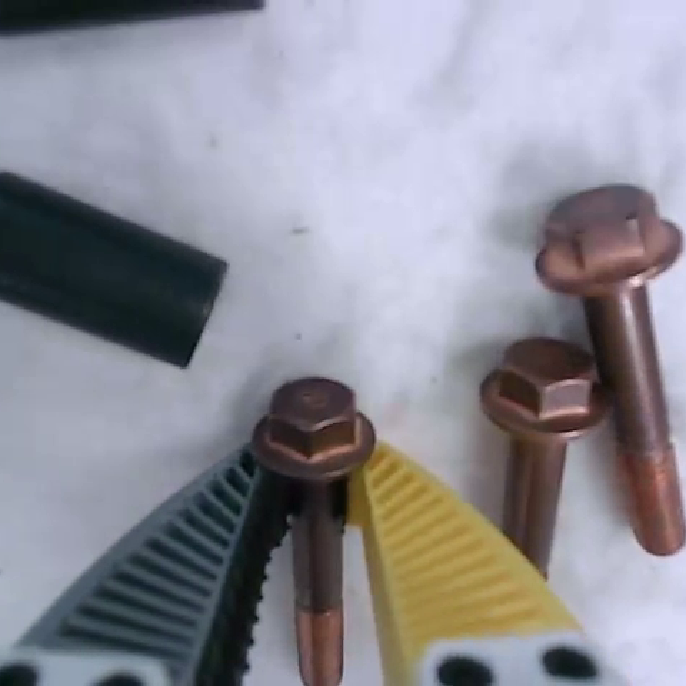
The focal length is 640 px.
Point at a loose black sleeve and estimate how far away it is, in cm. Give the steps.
Location: (87, 270)
Edge pixels: (62, 322), (106, 212)
Span in pixels = sqrt((106 - 62)^2 + (322 - 212)^2) = 118 px
Physical span: about 2.0 cm
Distance from the camera = focal length * physical span / span in pixels = 640 * 2.0 / 118 = 10.8 cm
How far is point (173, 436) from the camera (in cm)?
13.0
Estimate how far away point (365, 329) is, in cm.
12.3
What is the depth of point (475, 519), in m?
0.102
